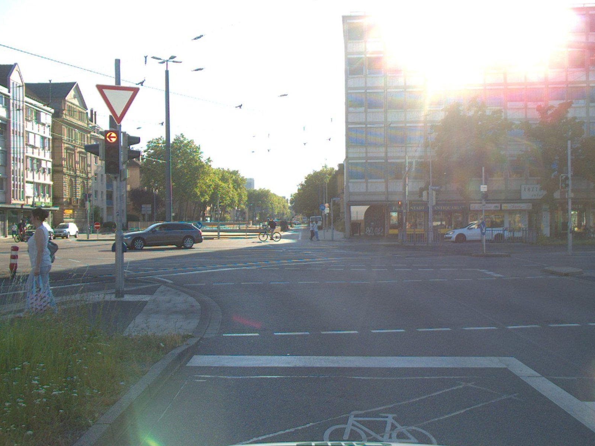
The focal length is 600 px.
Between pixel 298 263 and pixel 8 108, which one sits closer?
pixel 298 263

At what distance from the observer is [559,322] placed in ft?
29.8

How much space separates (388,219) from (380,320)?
46.3 meters

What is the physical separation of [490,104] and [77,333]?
53.4m

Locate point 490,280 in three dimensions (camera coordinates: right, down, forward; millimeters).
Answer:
(4958, 1403, 15331)

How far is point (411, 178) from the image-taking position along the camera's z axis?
54.8 metres

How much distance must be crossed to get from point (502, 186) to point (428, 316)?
47472mm

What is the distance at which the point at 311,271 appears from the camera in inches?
703

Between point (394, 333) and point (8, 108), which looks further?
point (8, 108)

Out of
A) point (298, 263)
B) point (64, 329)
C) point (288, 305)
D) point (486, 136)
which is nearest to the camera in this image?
point (64, 329)

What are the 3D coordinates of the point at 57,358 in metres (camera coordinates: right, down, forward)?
(-2.01, 1.08, 5.08)

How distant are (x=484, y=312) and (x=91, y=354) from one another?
6762 millimetres

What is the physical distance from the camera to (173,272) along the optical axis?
59.3 ft

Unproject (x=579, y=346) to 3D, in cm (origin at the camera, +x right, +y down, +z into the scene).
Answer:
(348, 146, 735)

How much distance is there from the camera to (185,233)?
35.4 meters

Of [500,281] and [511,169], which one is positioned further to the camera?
[511,169]

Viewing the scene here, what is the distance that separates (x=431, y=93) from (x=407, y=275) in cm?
4103

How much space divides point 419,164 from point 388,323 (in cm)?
4544

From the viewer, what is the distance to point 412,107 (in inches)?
2155

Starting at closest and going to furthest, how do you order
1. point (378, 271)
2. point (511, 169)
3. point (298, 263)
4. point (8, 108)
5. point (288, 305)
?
point (288, 305)
point (378, 271)
point (298, 263)
point (511, 169)
point (8, 108)

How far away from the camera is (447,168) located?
52319 mm

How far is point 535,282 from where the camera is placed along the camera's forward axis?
14617mm

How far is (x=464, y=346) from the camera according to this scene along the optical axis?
7319 millimetres
